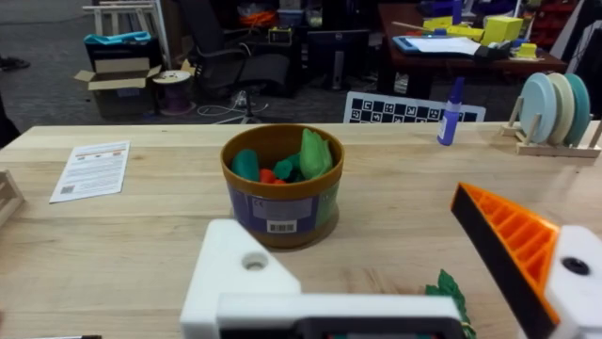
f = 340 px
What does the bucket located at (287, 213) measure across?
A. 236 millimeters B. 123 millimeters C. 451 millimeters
B. 123 millimeters
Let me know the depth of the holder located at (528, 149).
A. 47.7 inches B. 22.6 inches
B. 22.6 inches
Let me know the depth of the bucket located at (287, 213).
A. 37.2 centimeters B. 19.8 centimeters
A. 37.2 centimeters
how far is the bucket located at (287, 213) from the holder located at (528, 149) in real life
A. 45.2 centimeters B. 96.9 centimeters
A. 45.2 centimeters
